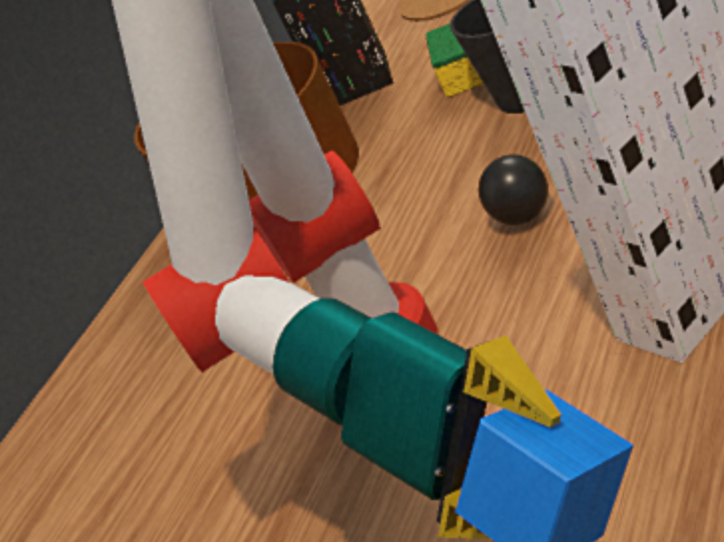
### Find the real distance, not the image one, between the ball at (513, 190) and point (669, 96).
Approx. 22.3 centimetres

### Find the real distance, not the image one, between point (595, 273) and the box at (667, 46).
Approx. 15.1 centimetres

### Find the real distance, not the image one, between point (70, 277) and point (553, 433).
Approx. 249.1 centimetres

